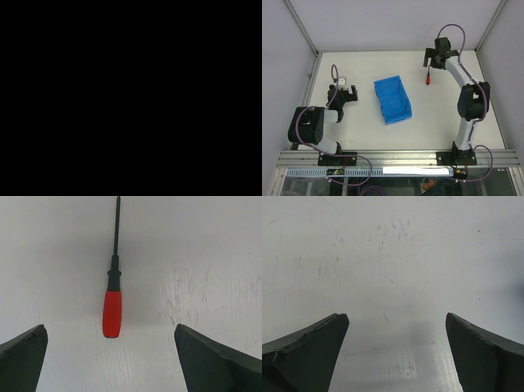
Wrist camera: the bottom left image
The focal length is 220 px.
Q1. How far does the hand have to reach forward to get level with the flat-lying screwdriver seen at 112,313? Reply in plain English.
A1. The approach-axis offset between the TCP and the flat-lying screwdriver seen at 112,313 is 2.9 in.

